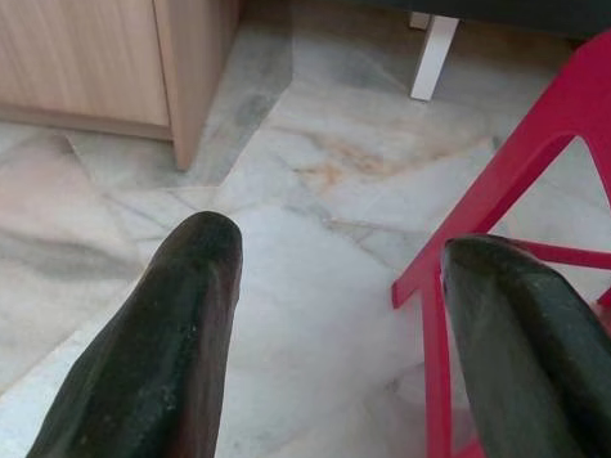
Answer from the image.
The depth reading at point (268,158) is 0.85 metres.
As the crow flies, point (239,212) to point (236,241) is 0.68 metres.
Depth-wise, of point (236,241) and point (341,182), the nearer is point (236,241).
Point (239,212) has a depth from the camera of 0.78 metres.
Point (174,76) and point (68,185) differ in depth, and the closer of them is point (174,76).
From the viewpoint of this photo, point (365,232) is 0.78 metres away.
